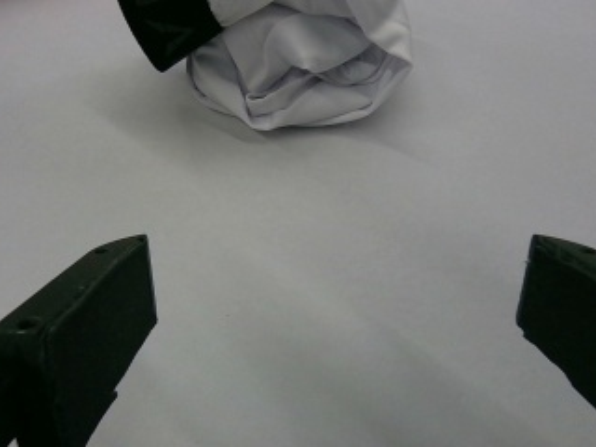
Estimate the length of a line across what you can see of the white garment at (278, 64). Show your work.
Actual span ~ 10.9 cm
Endpoints: (188, 70), (410, 56)
Span in pixels = sqrt((410 - 188)**2 + (70 - 56)**2) = 222 px
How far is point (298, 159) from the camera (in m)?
0.19
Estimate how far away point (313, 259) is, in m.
0.15
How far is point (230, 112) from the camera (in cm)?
20.9
